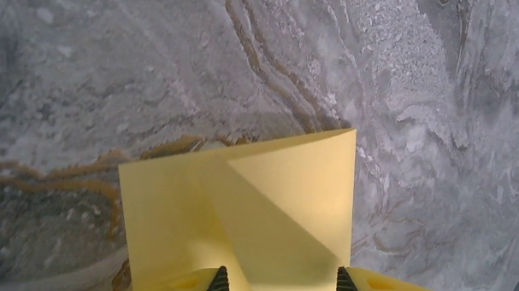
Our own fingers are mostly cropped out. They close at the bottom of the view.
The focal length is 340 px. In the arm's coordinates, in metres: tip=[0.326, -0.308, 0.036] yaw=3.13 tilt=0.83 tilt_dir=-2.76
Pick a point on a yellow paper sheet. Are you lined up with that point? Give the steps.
Yellow paper sheet: pixel (261, 210)
Going straight down, the gripper lands at: (237, 262)
Offset right in the image ≈ 0.010 m
Offset up in the image ≈ 0.016 m
Image right, in the arm's axes = (cos(yaw), sin(yaw)) = (cos(3.13), sin(3.13)) = (-1.000, 0.012)
Image up, in the arm's axes = (-sin(yaw), cos(yaw)) = (-0.012, -1.000)
Move = offset right · image right + offset up · image up = 0.010 · (-1.000, 0.012) + 0.016 · (-0.012, -1.000) = (-0.010, -0.016) m
Target = tip + move = (0.326, -0.308) + (-0.010, -0.016) = (0.316, -0.324) m
Distance to move = √((-0.010)² + (-0.016)²) = 0.019 m
Lined up (within 0.02 m)? 0.019 < 0.02, so yes
